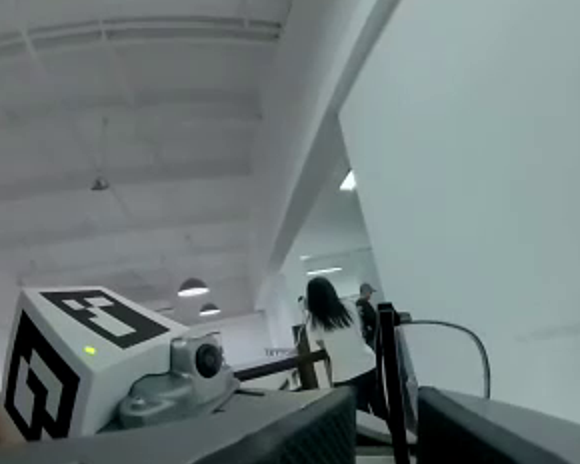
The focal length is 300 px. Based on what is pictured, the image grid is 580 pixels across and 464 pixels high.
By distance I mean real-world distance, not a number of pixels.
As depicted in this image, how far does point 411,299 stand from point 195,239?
16.046 feet

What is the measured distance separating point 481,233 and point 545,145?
0.260 meters

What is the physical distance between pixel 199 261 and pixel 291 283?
2.120 meters

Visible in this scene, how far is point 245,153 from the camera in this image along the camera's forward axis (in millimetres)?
3952

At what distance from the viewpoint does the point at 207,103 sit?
3110 mm

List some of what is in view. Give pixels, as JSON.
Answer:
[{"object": "glasses", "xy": [395, 395]}]

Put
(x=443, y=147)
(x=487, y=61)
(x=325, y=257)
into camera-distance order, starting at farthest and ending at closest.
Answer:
(x=325, y=257) > (x=443, y=147) > (x=487, y=61)

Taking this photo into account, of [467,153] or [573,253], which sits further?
[467,153]

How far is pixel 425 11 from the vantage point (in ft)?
2.338

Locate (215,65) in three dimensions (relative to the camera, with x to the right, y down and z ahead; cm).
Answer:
(-74.4, -149.9, 266.7)

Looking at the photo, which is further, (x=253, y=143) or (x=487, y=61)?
(x=253, y=143)

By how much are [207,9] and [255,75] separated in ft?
2.974

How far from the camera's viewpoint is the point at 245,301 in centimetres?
533.4

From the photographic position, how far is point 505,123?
20.02 inches

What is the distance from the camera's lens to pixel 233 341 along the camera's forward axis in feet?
16.623

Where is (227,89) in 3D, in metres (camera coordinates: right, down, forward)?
(-0.677, -1.409, 2.977)

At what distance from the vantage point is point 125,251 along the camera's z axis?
17.205 feet

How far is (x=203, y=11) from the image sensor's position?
1994 millimetres
